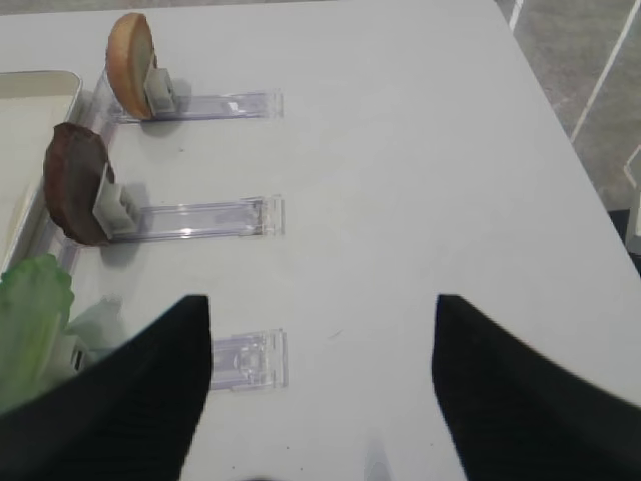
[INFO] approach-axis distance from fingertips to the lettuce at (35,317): 14.3 centimetres.
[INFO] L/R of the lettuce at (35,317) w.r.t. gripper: Left.
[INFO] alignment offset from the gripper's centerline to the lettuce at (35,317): Left: 16.6 centimetres, then down: 8.7 centimetres.
